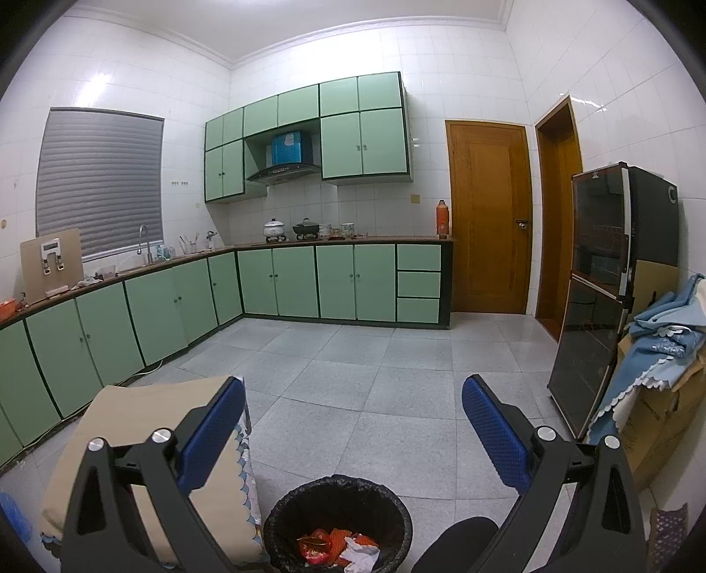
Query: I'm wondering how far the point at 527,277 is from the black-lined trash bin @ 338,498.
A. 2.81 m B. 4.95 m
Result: A
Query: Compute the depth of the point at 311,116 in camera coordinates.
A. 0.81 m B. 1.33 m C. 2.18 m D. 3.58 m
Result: C
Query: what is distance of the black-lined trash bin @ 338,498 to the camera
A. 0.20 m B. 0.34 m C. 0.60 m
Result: C
